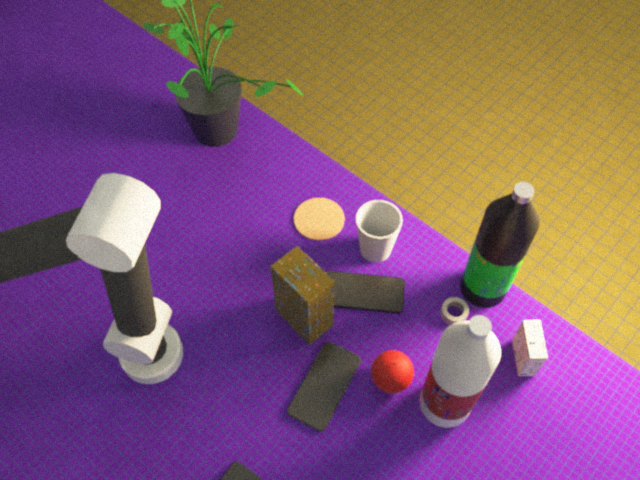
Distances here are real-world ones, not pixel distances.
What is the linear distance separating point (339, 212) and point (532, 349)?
466mm

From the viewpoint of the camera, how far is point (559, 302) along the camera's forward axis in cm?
202.2

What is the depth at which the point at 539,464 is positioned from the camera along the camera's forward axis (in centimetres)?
111.2

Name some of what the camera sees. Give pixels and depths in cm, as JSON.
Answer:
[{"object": "box", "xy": [303, 294], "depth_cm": 109.1}]

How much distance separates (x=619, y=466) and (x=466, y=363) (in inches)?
15.37

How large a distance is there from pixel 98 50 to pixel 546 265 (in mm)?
1422

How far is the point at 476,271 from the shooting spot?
3.890ft

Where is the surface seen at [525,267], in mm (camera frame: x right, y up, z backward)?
(634, -85, -2087)

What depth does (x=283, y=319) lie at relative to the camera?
1.254 meters

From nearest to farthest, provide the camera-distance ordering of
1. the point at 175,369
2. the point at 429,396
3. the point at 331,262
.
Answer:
the point at 429,396 < the point at 175,369 < the point at 331,262

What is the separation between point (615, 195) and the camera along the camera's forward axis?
2.231 m

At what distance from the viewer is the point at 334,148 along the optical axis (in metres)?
2.344

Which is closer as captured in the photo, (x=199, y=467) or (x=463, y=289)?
(x=199, y=467)

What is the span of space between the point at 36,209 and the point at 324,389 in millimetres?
706

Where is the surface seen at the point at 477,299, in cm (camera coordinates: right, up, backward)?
(29.0, -11.0, -124.7)

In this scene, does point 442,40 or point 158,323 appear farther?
point 442,40

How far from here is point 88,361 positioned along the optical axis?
1.211m

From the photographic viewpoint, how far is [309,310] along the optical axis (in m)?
1.109
